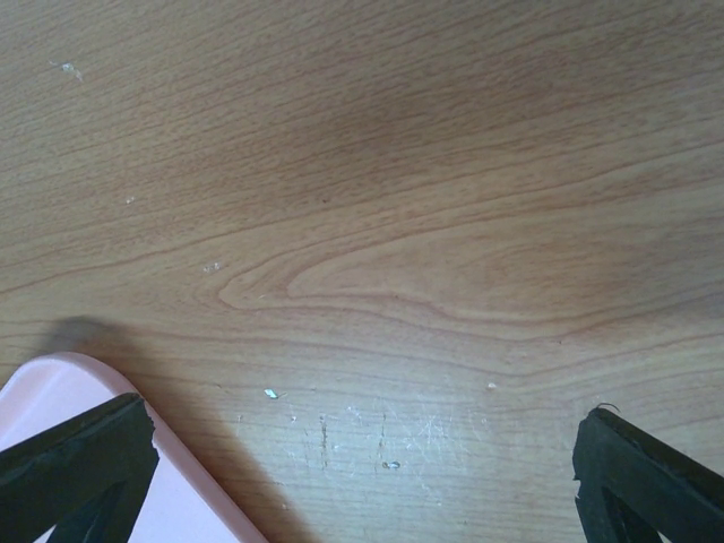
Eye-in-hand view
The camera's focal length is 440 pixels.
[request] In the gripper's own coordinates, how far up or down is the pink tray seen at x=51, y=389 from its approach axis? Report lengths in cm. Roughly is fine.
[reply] Go 5 cm down.
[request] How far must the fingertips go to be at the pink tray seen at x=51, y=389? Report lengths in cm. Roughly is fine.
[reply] Distance is 15 cm.
